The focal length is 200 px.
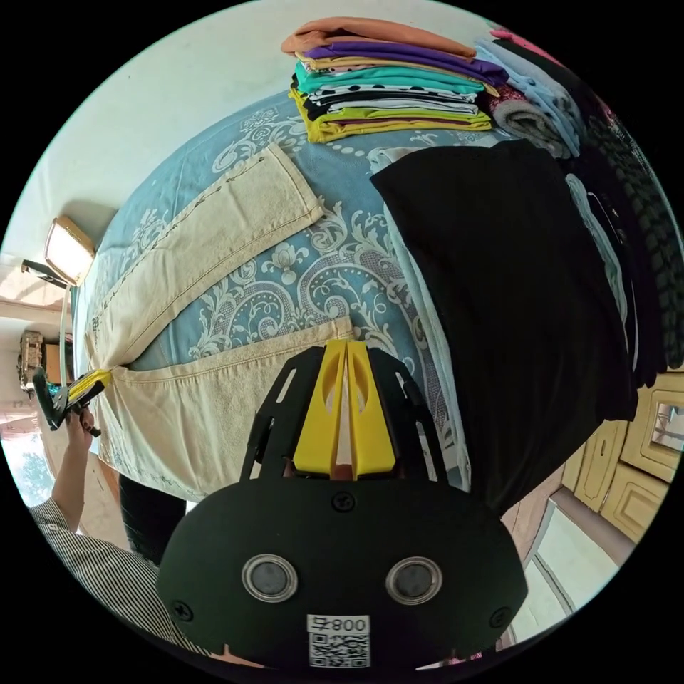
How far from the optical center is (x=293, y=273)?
0.20m

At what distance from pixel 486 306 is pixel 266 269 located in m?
0.21

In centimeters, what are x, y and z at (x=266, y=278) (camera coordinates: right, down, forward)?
(-8.7, -7.5, 20.3)

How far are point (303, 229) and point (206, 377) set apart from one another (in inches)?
8.23

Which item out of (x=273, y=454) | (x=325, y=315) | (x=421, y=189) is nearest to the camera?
(x=273, y=454)

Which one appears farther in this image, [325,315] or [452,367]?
[325,315]

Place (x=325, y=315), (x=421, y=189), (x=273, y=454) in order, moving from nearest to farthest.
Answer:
(x=273, y=454) < (x=421, y=189) < (x=325, y=315)

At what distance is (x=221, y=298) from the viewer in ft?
0.69

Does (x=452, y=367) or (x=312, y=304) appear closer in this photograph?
(x=452, y=367)

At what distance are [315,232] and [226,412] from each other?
0.741 ft

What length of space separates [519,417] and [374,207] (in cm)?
23.9

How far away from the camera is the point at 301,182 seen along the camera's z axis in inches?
7.91

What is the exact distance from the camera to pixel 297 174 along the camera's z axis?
203mm

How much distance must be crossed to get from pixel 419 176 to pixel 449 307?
0.10 metres

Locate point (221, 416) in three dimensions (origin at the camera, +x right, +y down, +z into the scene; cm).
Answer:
(-14.7, 8.2, 20.2)

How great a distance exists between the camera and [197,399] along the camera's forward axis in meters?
0.21

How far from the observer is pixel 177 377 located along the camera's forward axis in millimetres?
218

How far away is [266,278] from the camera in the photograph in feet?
0.67

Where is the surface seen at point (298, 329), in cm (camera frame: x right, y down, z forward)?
(-4.7, -1.7, 19.6)

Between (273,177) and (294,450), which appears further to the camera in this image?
(273,177)

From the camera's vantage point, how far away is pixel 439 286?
11.3 cm

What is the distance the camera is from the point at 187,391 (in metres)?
0.21

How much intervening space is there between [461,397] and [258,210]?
0.30 meters
